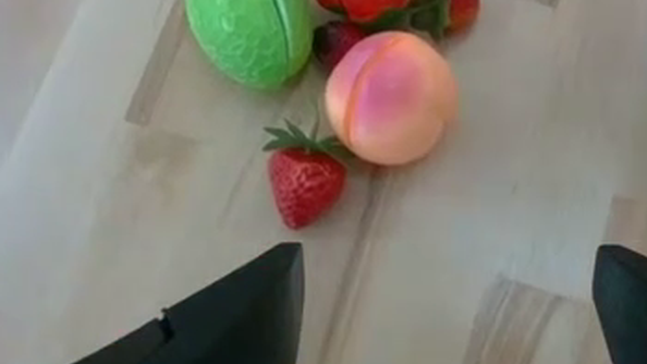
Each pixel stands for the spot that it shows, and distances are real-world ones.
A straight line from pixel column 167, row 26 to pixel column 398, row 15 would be 11 centimeters long.
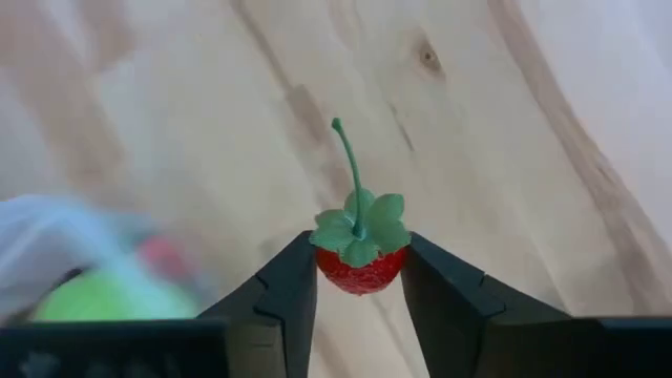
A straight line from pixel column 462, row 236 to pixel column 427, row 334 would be 10 centimeters long.
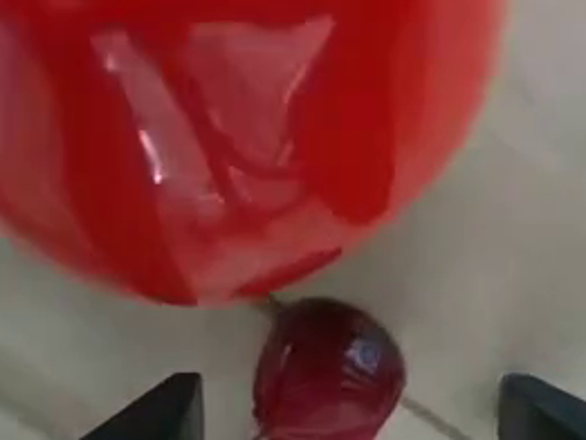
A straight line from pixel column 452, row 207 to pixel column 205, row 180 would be 5 centimeters long.
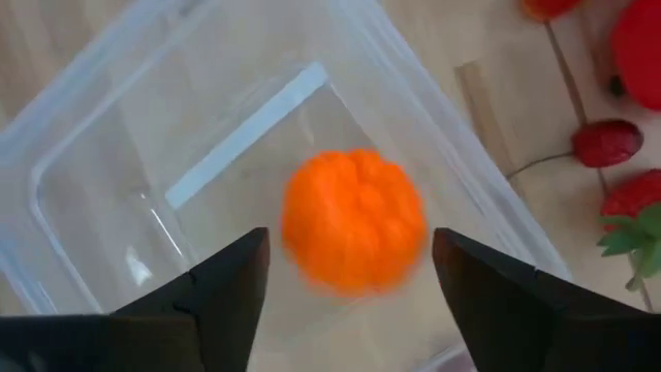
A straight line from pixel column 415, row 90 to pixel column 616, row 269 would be 13 centimeters long.
